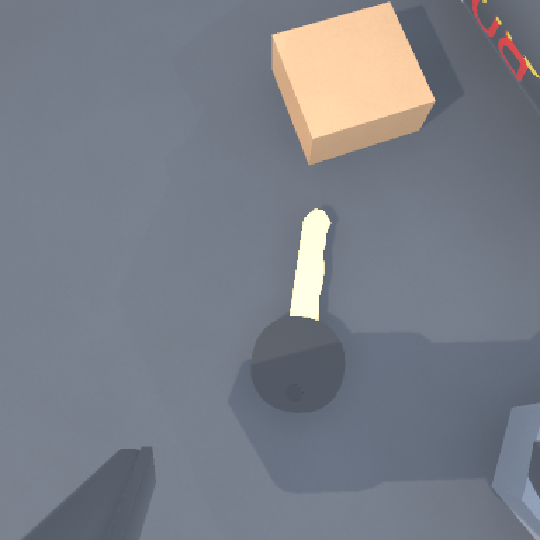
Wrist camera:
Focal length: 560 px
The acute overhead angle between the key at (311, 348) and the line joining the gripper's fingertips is 89°.
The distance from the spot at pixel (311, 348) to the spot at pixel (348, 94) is 0.062m.
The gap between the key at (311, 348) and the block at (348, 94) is 0.013m.
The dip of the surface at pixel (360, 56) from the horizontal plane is 0°.
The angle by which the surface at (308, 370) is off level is 0°.
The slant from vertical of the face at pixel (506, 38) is 7°.
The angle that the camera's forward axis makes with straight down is 12°.
